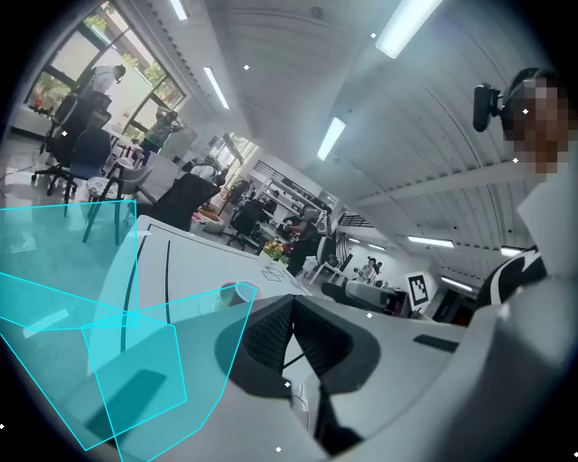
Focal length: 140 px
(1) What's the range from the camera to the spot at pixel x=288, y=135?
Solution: ~9.6ft.
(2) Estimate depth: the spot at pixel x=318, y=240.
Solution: ~6.6ft.
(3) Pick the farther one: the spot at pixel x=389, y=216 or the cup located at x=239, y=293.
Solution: The spot at pixel x=389, y=216.
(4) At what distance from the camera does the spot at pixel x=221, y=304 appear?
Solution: ~0.8ft.
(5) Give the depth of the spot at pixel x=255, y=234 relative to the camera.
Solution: ~10.5ft.
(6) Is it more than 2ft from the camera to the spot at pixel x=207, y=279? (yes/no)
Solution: No.
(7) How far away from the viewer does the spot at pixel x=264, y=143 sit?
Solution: ~12.7ft.
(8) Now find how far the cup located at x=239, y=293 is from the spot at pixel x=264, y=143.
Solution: ~15.4ft.
